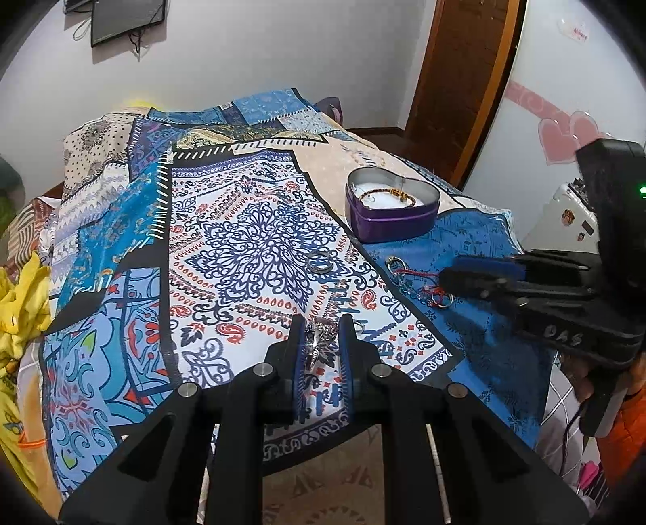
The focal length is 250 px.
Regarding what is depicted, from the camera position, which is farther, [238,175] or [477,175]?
[477,175]

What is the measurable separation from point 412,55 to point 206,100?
5.392 ft

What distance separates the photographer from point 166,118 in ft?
1.723

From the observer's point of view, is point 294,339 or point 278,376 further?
point 294,339

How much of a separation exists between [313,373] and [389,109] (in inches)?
88.39

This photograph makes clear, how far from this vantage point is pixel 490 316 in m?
0.171

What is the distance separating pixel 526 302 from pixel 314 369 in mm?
119

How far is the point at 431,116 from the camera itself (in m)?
1.663

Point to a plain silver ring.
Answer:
(320, 260)

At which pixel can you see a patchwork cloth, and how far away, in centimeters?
[250, 242], 21.0 centimeters

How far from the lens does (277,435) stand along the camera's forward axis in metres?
0.095

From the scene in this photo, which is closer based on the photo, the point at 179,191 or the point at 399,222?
the point at 399,222

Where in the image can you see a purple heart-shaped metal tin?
(391, 204)

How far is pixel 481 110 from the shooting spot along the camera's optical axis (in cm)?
82.0

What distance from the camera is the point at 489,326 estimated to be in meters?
0.165

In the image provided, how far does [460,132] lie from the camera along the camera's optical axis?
4.875 ft

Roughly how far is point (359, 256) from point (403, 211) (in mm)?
56

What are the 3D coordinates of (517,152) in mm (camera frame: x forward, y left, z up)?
(795, -882, 495)

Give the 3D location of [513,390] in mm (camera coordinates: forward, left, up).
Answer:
(126, -142, -97)

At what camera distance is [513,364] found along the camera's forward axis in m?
0.141
